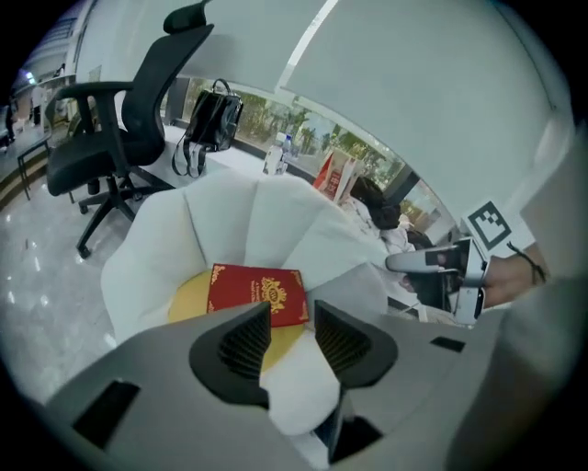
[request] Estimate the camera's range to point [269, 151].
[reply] I'd say 558 mm.
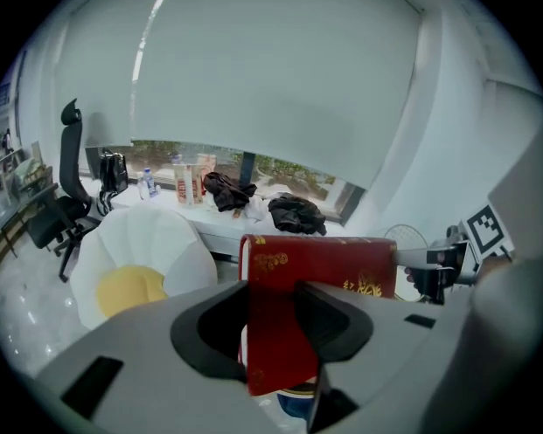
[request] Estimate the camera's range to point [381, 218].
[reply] I'd say 775 mm.
